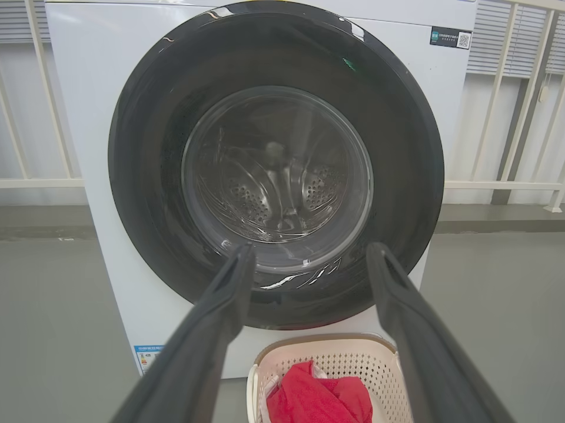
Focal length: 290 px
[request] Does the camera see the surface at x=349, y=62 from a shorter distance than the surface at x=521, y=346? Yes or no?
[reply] yes
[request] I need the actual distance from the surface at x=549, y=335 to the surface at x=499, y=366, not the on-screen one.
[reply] ~29.6 cm
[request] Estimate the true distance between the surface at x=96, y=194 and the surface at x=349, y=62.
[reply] ~43.3 cm
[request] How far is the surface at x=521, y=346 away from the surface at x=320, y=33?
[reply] ~100.3 cm
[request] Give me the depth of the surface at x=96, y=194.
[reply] ~47.8 cm
